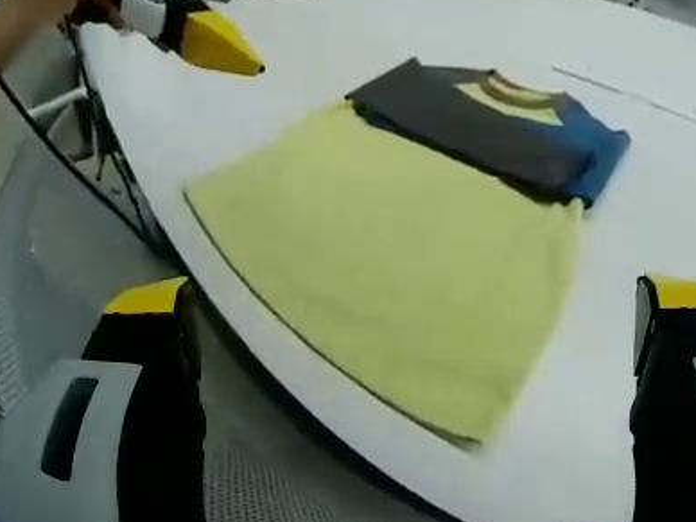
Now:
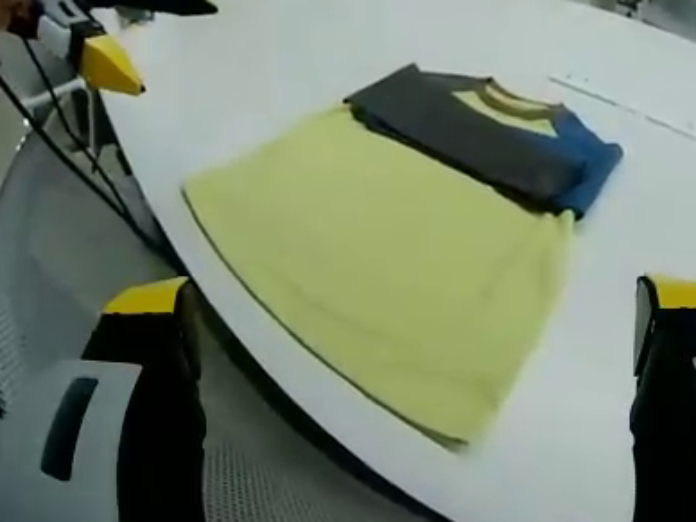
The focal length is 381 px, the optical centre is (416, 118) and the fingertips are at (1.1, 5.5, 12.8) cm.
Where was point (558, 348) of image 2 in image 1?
[570, 341]
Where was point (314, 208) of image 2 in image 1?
[317, 205]
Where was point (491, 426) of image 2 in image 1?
[504, 424]
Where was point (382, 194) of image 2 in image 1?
[386, 189]
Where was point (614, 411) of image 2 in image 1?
[619, 408]
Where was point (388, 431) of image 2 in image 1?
[396, 430]
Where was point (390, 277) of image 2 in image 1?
[395, 272]
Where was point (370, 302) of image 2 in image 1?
[375, 298]
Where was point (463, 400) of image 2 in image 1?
[474, 398]
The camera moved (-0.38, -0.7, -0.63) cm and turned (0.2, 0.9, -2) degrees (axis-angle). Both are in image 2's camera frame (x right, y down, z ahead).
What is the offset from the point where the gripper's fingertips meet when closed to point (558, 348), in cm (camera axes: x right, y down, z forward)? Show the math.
Same point in image 1: (570, 341)
Lens distortion: too large to triangulate
Depth by eye ≈ 23.1 cm
Right of the camera ≈ 10.6 cm
Down from the camera ≈ 17.2 cm
Offset = (right, down, depth) - fingertips = (10.6, 17.2, 23.1) - (1.1, 5.5, 12.8) = (9.5, 11.7, 10.3) cm
Between the fingers? no
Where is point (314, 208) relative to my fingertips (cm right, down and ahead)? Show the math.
Same point in image 1: (317, 205)
Lens distortion: small
With the camera's turn undone = (317, 205) rotated by (-0.2, -0.9, 2) degrees = (307, 203)
Parallax in x = 307 - 314 = -7 px, too small to triangulate
Depth by eye ≈ 35.0 cm
Right of the camera ≈ -9.8 cm
Down from the camera ≈ 8.7 cm
Offset = (right, down, depth) - fingertips = (-9.8, 8.7, 35.0) - (1.1, 5.5, 12.8) = (-10.9, 3.2, 22.2) cm
Between the fingers? no
